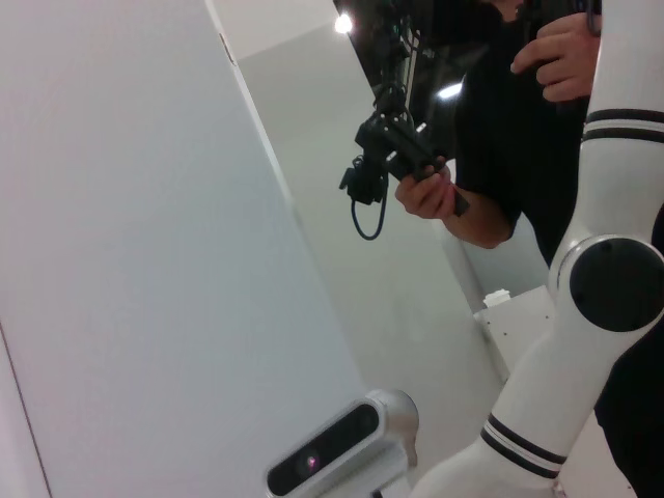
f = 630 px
| extra camera distance the spot at (180, 221) compared to the spot at (572, 407) | 393 mm |
| camera range to the spot at (42, 348) | 751 mm |
| the spot at (141, 221) / the spot at (42, 348) distance | 188 mm |
| range to the spot at (427, 352) | 1869 mm |
| the spot at (208, 248) depth | 779 mm |
| depth to the spot at (141, 221) | 786 mm |
| the spot at (120, 104) camera range | 823 mm |
| Euclidean distance the spot at (120, 104) to the spot at (427, 352) | 1286 mm |
